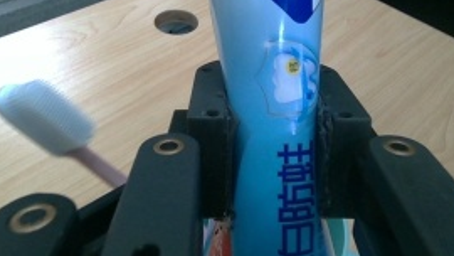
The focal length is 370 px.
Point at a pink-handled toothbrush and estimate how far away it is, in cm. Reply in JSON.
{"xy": [47, 118], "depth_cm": 10.6}
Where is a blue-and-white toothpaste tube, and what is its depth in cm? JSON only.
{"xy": [271, 73], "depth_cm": 8.5}
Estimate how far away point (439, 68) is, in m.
0.406
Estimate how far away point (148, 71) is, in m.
0.349
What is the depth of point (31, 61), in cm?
34.0
